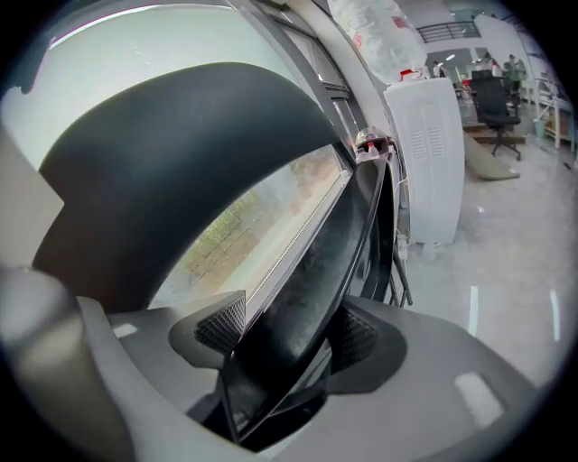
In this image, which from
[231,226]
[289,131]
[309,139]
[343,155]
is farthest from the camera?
[231,226]

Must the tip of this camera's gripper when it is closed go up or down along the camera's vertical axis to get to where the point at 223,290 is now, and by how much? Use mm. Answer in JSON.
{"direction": "down", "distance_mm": 171}

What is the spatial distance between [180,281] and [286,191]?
56.1 cm

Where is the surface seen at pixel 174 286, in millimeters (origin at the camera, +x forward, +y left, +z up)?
(321, 340, -181)

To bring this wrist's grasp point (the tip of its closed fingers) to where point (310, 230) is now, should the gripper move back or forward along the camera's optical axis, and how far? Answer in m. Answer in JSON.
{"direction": "forward", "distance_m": 0.513}

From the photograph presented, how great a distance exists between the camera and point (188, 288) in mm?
349

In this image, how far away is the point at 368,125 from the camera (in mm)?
1199

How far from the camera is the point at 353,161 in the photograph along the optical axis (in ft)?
0.764

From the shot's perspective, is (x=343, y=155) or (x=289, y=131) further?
(x=343, y=155)

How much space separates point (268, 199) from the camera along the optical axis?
569mm

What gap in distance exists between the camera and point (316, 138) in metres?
0.185

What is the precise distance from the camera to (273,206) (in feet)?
1.919

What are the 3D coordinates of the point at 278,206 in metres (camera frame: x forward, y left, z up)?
(0.605, 0.042, 0.092)

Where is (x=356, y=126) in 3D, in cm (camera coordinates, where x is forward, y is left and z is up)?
(124.7, -77.7, 113.6)

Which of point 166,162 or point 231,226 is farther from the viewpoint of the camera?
point 231,226

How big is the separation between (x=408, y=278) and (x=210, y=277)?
0.895m

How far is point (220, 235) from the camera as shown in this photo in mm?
430

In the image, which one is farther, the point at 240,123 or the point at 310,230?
the point at 310,230

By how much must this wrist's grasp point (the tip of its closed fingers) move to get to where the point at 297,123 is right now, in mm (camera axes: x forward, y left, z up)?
(53, -20, 194)

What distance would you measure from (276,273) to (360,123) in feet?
5.741

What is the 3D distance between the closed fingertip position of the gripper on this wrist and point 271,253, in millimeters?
473

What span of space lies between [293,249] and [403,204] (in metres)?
0.972

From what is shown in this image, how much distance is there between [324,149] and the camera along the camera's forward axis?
0.909 metres

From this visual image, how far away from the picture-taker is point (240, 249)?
481 millimetres

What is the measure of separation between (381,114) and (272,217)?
1.611 metres

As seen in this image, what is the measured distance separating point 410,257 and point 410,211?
0.874 feet

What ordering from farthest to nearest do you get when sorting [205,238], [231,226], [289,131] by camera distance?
[231,226] → [205,238] → [289,131]
